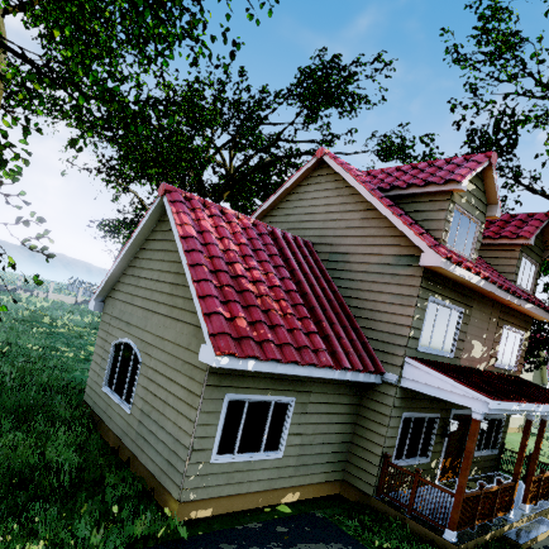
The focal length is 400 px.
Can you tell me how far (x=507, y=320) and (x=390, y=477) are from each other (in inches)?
277

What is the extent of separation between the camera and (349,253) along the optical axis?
12.1 meters

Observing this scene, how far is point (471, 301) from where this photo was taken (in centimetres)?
1223

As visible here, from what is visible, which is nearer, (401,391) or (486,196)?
(401,391)

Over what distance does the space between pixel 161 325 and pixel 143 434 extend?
2460 mm

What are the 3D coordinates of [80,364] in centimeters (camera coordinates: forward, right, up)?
(1673, -858, -400)

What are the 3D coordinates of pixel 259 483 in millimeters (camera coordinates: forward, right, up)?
(8466, -331, -4561)

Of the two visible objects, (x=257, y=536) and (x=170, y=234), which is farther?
(x=170, y=234)

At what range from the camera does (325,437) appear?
984 centimetres

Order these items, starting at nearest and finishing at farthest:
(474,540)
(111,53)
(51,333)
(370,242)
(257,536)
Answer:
(257,536) < (474,540) < (370,242) < (111,53) < (51,333)

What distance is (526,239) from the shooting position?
1399cm

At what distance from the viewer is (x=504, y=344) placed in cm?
1434

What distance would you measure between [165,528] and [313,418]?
4098 millimetres

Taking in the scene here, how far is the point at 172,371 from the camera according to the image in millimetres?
8220

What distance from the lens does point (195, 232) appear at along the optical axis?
900 centimetres

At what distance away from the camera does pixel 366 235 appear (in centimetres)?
1179

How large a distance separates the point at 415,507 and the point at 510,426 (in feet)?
71.5

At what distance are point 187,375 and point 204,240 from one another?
9.98 feet

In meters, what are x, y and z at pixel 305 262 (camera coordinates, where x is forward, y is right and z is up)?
(12.01, 0.84, 0.30)

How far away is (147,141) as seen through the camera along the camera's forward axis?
701 cm

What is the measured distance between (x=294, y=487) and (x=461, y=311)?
6673 millimetres

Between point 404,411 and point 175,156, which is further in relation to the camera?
point 175,156

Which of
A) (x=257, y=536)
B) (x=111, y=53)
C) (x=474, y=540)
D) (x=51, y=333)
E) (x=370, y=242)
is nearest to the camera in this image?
(x=257, y=536)
